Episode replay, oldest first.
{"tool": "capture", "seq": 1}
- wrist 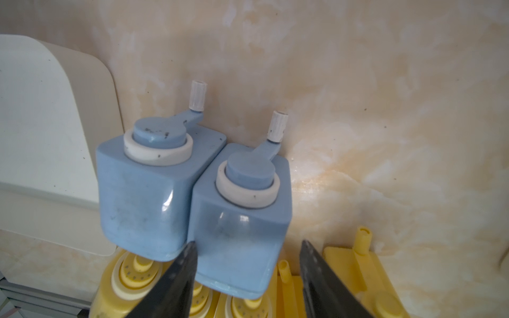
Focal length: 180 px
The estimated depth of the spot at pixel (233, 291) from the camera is 0.096 m.
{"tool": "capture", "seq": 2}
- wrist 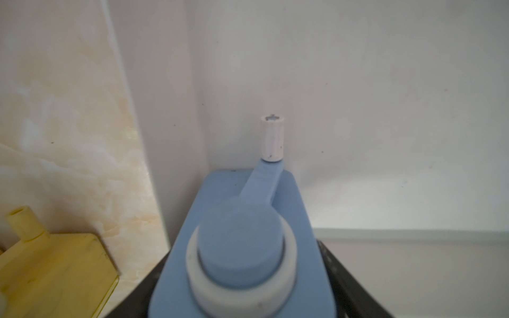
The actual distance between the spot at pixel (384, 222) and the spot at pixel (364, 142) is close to 0.065 m.
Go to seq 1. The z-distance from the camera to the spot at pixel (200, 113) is 0.136 m.
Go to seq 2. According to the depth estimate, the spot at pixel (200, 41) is 0.084 m from the camera.
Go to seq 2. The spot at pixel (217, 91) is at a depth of 0.093 m.
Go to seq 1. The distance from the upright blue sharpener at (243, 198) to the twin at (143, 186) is 0.050 m.
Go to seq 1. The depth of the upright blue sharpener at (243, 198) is 0.081 m.
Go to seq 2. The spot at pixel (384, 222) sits 0.128 m from the camera.
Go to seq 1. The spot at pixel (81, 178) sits 0.206 m from the camera.
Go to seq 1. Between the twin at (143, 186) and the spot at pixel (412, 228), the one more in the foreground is the twin at (143, 186).
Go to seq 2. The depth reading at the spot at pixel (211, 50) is 0.086 m.
